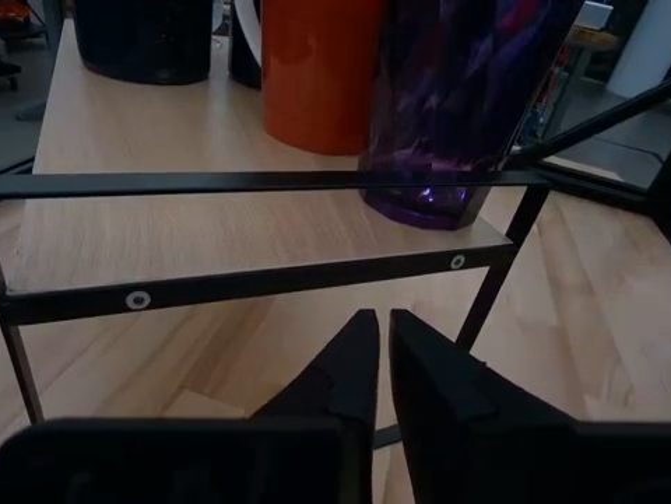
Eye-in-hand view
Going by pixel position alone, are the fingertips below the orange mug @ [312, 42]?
yes

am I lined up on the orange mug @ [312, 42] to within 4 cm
no

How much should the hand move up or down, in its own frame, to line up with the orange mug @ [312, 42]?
7.9 cm up

